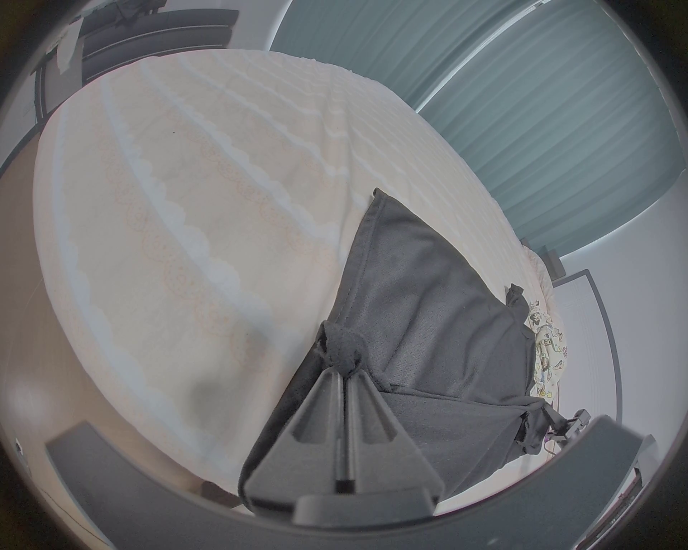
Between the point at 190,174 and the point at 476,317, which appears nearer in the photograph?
the point at 190,174

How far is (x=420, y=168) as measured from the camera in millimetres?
343

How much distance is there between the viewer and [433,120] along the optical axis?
1.036 metres

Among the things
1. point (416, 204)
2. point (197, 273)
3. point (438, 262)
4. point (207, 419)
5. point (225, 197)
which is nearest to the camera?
point (207, 419)

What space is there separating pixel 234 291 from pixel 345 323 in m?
0.072

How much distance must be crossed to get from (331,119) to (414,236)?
0.226 m

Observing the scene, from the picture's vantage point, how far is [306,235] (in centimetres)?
13.9

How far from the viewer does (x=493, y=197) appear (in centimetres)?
118.0

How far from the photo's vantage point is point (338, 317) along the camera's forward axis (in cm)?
12.2

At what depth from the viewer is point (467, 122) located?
925mm

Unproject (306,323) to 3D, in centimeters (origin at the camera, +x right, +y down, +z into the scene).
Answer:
(-2.3, 3.1, 11.4)

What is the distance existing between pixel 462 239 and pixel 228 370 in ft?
1.242

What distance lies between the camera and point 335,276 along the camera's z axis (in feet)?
0.447

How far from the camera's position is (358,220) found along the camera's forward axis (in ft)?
0.566

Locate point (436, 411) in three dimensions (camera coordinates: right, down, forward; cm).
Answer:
(8.1, 11.9, 12.8)

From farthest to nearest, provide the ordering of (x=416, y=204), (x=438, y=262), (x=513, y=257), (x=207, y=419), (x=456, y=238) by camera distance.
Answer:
1. (x=513, y=257)
2. (x=456, y=238)
3. (x=416, y=204)
4. (x=438, y=262)
5. (x=207, y=419)

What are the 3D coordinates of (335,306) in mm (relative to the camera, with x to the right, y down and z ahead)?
(-5, 22, 127)

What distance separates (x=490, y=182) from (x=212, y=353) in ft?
5.840

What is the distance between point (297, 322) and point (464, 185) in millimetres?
714

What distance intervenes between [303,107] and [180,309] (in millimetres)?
308

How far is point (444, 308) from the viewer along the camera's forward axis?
0.597ft

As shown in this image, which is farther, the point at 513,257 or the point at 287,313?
the point at 513,257

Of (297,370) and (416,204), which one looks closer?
(297,370)
